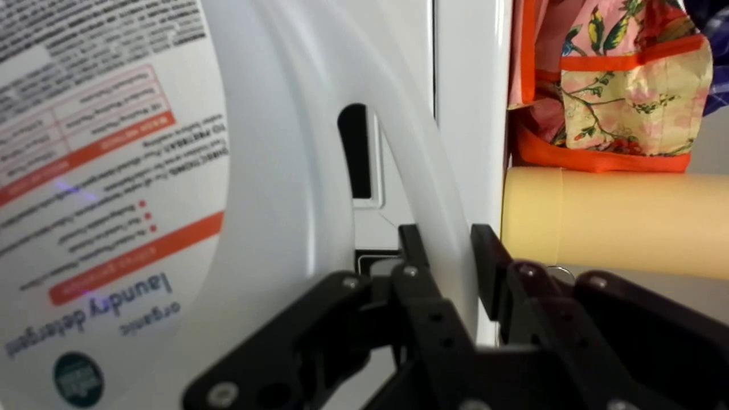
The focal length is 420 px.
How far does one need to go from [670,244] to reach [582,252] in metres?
0.063

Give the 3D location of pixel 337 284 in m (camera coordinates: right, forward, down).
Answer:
(-0.009, 0.118, 0.022)

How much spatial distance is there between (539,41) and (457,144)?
0.511ft

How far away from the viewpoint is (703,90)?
0.286 meters

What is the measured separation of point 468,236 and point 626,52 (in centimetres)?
21.4

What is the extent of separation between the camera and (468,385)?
0.074 metres

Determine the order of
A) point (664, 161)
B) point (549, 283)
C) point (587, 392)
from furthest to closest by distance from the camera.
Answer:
point (664, 161) → point (549, 283) → point (587, 392)

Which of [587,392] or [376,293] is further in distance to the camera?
[376,293]

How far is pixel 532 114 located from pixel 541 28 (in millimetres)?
82

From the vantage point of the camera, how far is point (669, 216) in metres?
0.335

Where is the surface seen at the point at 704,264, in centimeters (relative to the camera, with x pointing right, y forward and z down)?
(26.7, 33.2, 4.7)

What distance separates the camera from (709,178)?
0.348 m

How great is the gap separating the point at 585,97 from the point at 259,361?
0.316 m

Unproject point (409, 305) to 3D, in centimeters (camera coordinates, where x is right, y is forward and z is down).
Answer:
(1.0, 10.2, 2.4)

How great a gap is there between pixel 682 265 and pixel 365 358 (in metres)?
0.333

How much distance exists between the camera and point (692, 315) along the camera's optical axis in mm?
105

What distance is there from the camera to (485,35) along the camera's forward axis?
0.702 feet

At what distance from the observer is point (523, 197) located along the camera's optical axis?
14.85 inches

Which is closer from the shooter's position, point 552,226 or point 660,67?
point 660,67

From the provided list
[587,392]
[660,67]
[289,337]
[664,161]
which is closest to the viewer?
[587,392]

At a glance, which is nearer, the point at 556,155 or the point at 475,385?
the point at 475,385

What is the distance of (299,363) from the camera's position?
0.303 ft

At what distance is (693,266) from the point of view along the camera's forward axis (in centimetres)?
33.6
